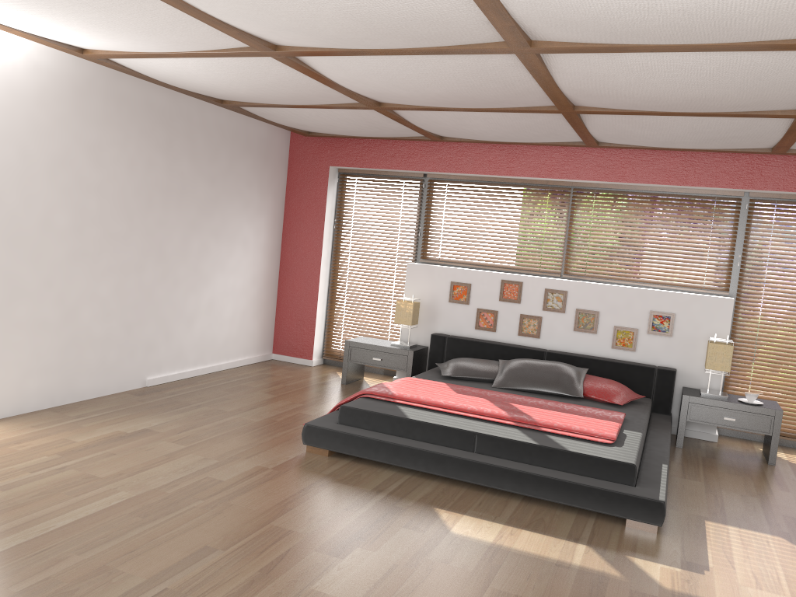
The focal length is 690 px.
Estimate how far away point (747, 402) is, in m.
5.350
